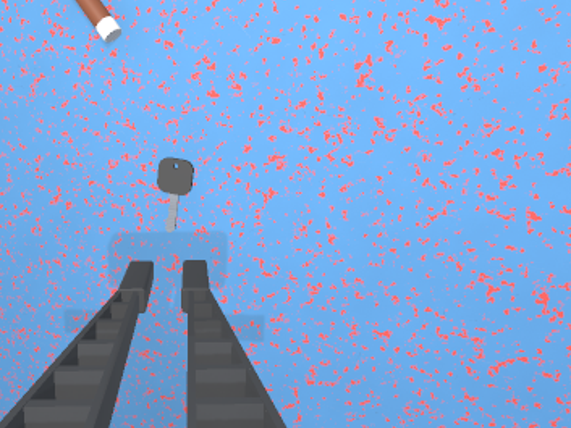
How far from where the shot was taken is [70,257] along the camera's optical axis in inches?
10.88

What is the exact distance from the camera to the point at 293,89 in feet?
0.760

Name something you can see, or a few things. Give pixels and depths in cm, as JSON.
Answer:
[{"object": "battery", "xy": [91, 5], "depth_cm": 20.3}, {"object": "key", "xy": [173, 184], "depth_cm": 25.0}]

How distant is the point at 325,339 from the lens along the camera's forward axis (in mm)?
285

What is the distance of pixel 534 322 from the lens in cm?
27.2

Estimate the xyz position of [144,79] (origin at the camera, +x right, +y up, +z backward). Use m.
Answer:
(-0.100, 0.095, -0.231)

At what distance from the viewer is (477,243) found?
25.8 cm

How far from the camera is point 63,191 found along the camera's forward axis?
259mm

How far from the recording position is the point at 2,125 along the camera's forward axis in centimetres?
24.3

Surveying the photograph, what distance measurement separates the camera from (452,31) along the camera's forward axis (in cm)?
22.1
